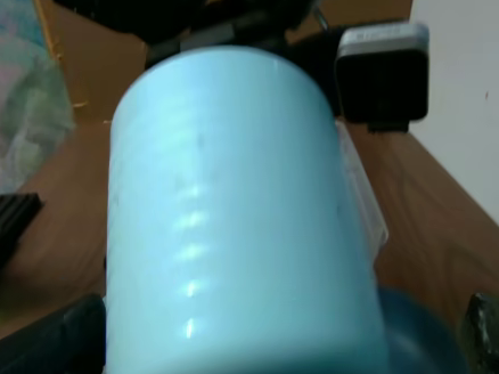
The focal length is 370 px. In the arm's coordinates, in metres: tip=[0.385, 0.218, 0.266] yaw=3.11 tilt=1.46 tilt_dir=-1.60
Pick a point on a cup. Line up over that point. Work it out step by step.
Cup: at (237, 216)
Going straight down, the gripper lands: below the image
Gap right in the image ≈ -0.009 m
Gap up in the image ≈ 0.004 m
Image right, in the arm's axes = (cos(yaw), sin(yaw)) = (cos(3.11), sin(3.11)) = (-1.000, 0.032)
Image up, in the arm's axes = (-sin(yaw), cos(yaw)) = (-0.032, -1.000)
Move = gap right * image right + gap up * image up = -0.009 * (-1.000, 0.032) + 0.004 * (-0.032, -1.000) = (0.009, -0.004) m
Target = tip + move = (0.385, 0.218) + (0.009, -0.004) = (0.394, 0.214) m
Distance to move = sqrt(0.009^2 + (-0.004)^2) = 0.010 m
Lined up already (within 0.02 m)? 0.010 < 0.02, so yes
